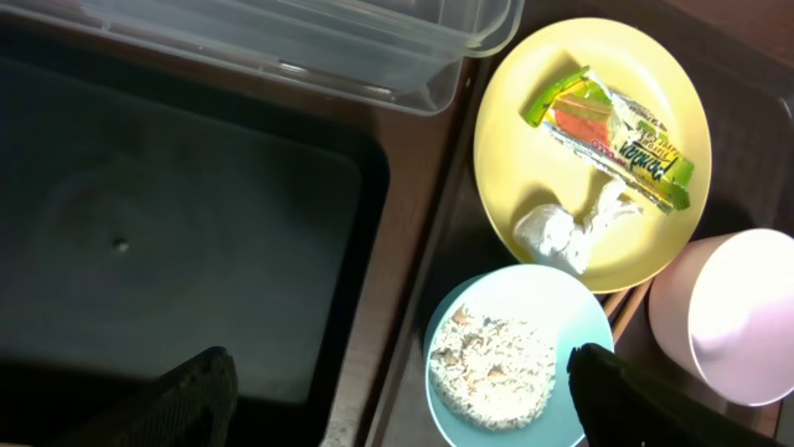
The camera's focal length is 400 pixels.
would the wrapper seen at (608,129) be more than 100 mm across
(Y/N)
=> N.
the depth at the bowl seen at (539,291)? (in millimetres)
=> 252 mm.
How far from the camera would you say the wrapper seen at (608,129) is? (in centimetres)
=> 28.6 cm.
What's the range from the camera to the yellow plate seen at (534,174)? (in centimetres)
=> 28.0 cm.
